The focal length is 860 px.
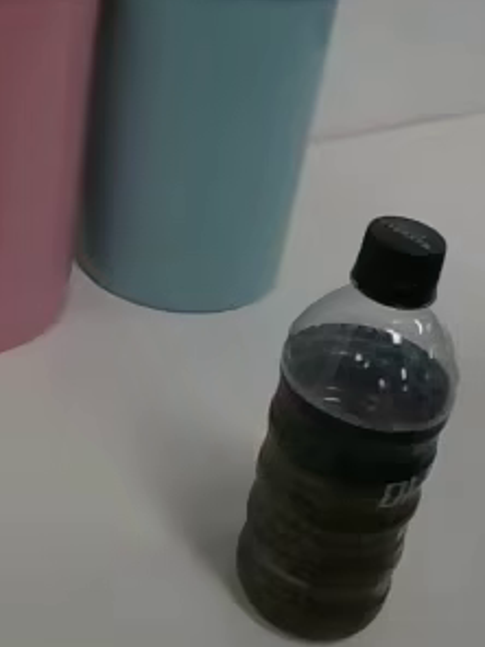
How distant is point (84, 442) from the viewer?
1.527ft

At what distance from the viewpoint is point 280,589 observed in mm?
377

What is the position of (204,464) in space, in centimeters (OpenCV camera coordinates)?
(-2.0, 7.2, 46.5)

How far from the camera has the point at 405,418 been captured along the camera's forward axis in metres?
0.323

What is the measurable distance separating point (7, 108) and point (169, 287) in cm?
18.1

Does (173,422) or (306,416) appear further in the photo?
(173,422)

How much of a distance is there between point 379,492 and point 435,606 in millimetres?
103

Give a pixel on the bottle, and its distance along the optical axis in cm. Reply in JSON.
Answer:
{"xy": [350, 466], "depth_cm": 33.3}

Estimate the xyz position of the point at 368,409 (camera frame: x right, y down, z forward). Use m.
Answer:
(0.045, 0.030, 0.321)

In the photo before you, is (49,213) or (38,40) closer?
(38,40)

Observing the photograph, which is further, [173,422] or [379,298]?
[173,422]

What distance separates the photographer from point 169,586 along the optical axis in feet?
1.312

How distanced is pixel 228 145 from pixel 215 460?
18.2 cm

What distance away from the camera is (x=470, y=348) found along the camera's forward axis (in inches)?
23.45

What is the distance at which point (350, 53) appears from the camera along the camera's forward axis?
813mm

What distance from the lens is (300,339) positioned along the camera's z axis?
1.108 ft

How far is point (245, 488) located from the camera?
457 mm

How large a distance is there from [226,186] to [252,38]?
0.096 meters
